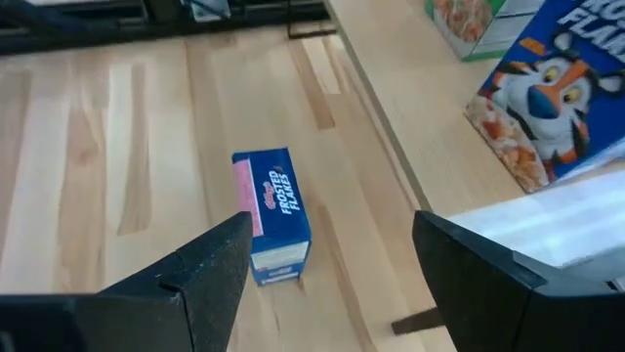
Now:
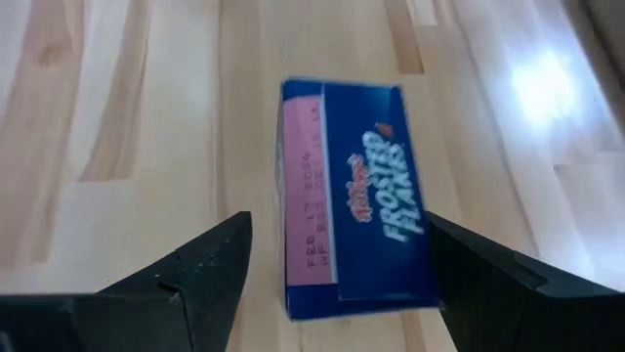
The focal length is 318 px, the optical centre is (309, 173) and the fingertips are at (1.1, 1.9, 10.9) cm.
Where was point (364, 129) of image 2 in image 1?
[269, 170]
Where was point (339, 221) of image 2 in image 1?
[261, 210]
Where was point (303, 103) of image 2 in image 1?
[241, 163]
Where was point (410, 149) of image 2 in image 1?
[294, 175]
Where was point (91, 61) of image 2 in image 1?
[112, 157]
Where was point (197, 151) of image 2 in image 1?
[189, 203]
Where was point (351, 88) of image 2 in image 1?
[261, 152]
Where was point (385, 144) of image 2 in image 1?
[278, 175]
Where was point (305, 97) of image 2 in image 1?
[241, 160]
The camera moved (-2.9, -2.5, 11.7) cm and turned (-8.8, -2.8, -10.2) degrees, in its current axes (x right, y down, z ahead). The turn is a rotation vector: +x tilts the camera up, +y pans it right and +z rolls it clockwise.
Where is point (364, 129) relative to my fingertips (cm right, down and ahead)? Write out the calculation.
In image 1: (269, 170)
Lens distortion: small
With the camera's turn undone = (269, 170) rotated by (8.8, 2.8, 10.2) degrees = (290, 115)
Parallax in x = 290 - 364 = -74 px
Pixels from centre = 290 - 309 = -19 px
Depth = (focal length * move right - pixels from centre * move ahead) / parallax = (318 * (-2.9) - (-19) * 11.7) / (-74) = (-922.2 - (-222.3)) / (-74) = -699.9 / (-74) = 9.5 cm
Right of the camera = (x - centre x) * depth / focal length = (364 - 309) * 9.5 / 318 = 1.6 cm
Down from the camera = (y - centre y) * depth / focal length = (129 - 173) * 9.5 / 318 = -1.3 cm
Offset = (right, down, depth) - fingertips = (1.6, -1.3, 9.5) - (1.1, 1.9, 10.9) = (0.5, -3.2, -1.4) cm
Between the fingers? no
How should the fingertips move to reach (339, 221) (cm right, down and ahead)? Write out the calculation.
In image 1: (261, 210)
Lens distortion: small
With the camera's turn undone = (261, 210) rotated by (8.8, 2.8, 10.2) degrees = (275, 154)
Parallax in y = 154 - 221 = -67 px
Pixels from centre = 154 - 173 = -19 px
Depth = (focal length * move down - pixels from centre * move ahead) / parallax = (318 * (-2.5) - (-19) * 11.7) / (-67) = (-795 - (-222.3)) / (-67) = -572.7 / (-67) = 8.5 cm
Right of the camera = (x - centre x) * depth / focal length = (339 - 309) * 8.5 / 318 = 0.8 cm
Down from the camera = (y - centre y) * depth / focal length = (221 - 173) * 8.5 / 318 = 1.3 cm
Offset = (right, down, depth) - fingertips = (0.8, 1.3, 8.5) - (1.1, 1.9, 10.9) = (-0.3, -0.6, -2.4) cm
Between the fingers? maybe
